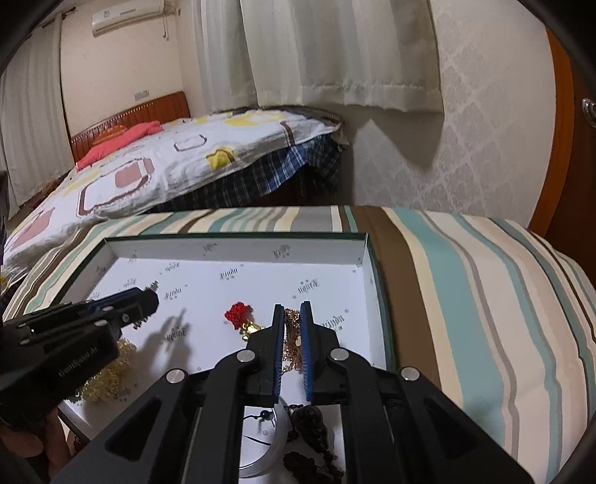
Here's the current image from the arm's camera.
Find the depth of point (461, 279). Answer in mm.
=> 171
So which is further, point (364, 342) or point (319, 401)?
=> point (364, 342)
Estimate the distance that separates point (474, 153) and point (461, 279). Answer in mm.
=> 519
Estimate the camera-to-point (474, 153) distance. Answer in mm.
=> 424
